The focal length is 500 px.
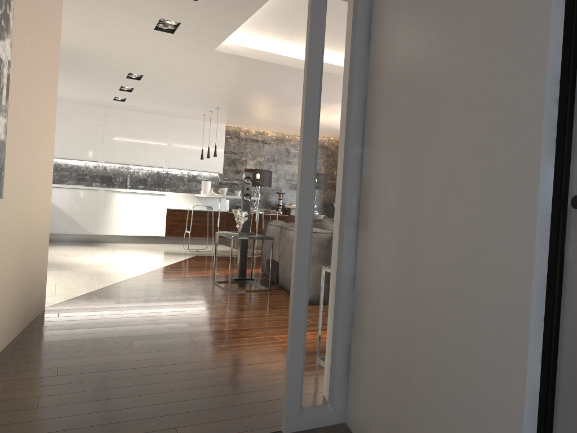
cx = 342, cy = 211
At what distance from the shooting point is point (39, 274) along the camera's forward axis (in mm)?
3585

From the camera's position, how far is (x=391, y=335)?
1749 mm

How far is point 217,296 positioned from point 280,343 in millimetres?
1667

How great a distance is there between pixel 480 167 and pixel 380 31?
96 centimetres

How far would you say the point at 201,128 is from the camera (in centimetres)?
1010

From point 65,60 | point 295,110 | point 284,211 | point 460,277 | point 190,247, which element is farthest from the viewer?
point 284,211

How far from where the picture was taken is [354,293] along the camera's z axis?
2.11 m

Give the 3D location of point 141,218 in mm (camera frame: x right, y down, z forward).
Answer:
(-3775, 129, 9268)

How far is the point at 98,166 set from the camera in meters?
9.49

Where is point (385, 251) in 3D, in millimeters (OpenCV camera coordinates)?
(158, 147, 1835)

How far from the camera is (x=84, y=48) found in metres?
5.51

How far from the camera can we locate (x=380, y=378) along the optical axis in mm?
1818

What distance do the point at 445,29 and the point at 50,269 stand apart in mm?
5647

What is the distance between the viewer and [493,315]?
1.21 meters

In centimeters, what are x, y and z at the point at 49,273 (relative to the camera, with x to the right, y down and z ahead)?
(-321, 67, 542)

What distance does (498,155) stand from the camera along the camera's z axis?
4.04 ft

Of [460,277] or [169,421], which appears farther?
[169,421]

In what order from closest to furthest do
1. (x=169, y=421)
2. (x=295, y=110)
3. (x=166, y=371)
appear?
(x=169, y=421)
(x=166, y=371)
(x=295, y=110)

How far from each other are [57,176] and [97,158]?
2.63 feet

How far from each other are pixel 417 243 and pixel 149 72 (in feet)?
19.1

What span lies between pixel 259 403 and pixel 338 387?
1.40ft

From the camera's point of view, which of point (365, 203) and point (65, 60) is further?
point (65, 60)

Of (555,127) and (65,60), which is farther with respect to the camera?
(65,60)
